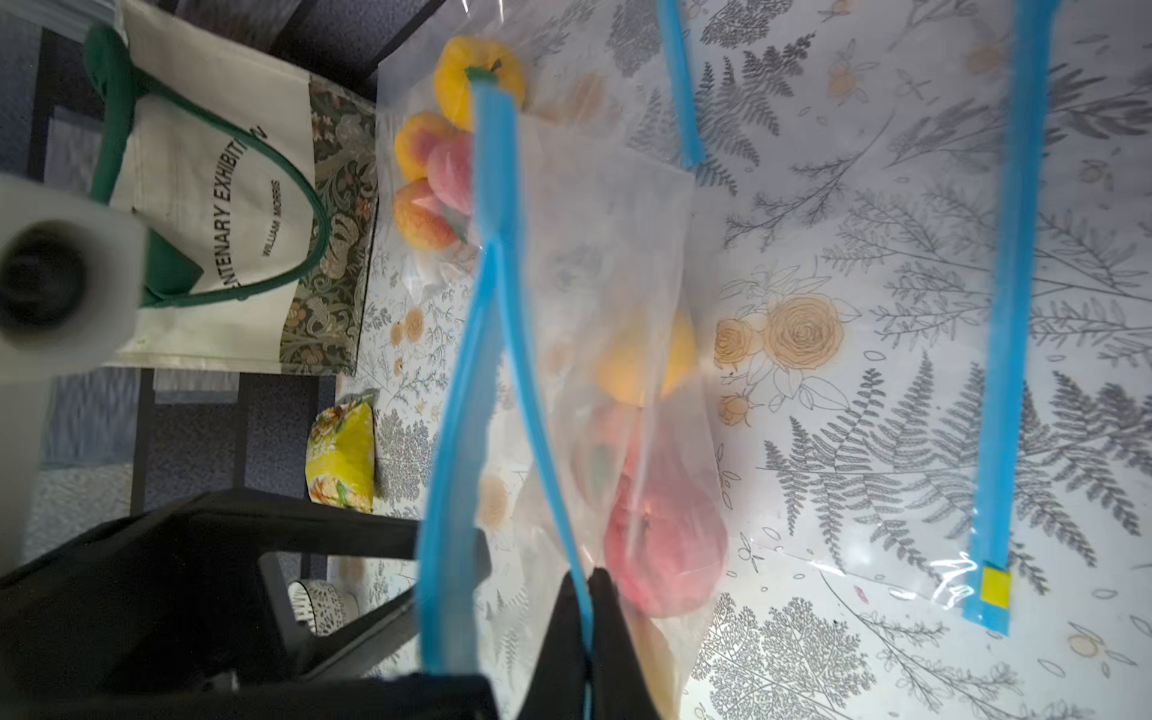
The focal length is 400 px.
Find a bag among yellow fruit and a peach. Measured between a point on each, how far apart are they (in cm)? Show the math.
Bag among yellow fruit: at (342, 448), depth ~ 48.0 cm
Peach: at (417, 211), depth ~ 38.3 cm
Offset across the image ~ 26.4 cm
Depth offset = 48.0 - 38.3 = 9.7 cm
Straight-line distance = sqrt(offset across the image**2 + depth offset**2) = sqrt(26.4**2 + 9.7**2) = 28.1 cm
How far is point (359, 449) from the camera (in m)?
0.492
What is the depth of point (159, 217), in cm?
36.7
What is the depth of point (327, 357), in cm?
54.1
